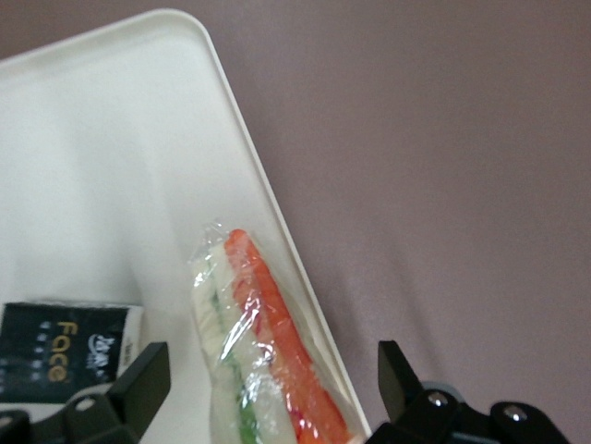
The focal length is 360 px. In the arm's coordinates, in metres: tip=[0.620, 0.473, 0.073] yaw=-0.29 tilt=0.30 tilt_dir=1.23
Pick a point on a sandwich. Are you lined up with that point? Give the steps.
Sandwich: pixel (263, 356)
Going straight down, the gripper lands at: (282, 330)
Gap right in the image ≈ -0.011 m
Gap up in the image ≈ -0.014 m
Image right, in the arm's axes = (cos(yaw), sin(yaw)) = (cos(-0.29), sin(-0.29)) = (0.958, -0.286)
Image up, in the arm's axes = (-sin(yaw), cos(yaw)) = (0.286, 0.958)
Move = gap right × image right + gap up × image up = -0.011 × (0.958, -0.286) + (-0.014) × (0.286, 0.958) = (-0.015, -0.010) m
Target = tip + move = (0.620, 0.473) + (-0.015, -0.010) = (0.605, 0.463) m
Distance to move = √((-0.015)² + (-0.010)²) = 0.018 m
Lined up (within 0.02 m)? 0.018 < 0.02, so yes
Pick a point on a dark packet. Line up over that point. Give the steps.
Dark packet: pixel (65, 351)
Going straight down, the gripper lands at: (282, 330)
Gap right in the image ≈ -0.122 m
Gap up in the image ≈ -0.009 m
Image right, in the arm's axes = (cos(yaw), sin(yaw)) = (cos(-0.29), sin(-0.29)) = (0.958, -0.286)
Image up, in the arm's axes = (-sin(yaw), cos(yaw)) = (0.286, 0.958)
Move = gap right × image right + gap up × image up = -0.122 × (0.958, -0.286) + (-0.009) × (0.286, 0.958) = (-0.119, 0.026) m
Target = tip + move = (0.620, 0.473) + (-0.119, 0.026) = (0.501, 0.499) m
Distance to move = √((-0.119)² + 0.026²) = 0.122 m
Already lined up (within 0.02 m)? 0.122 ≥ 0.02, so no
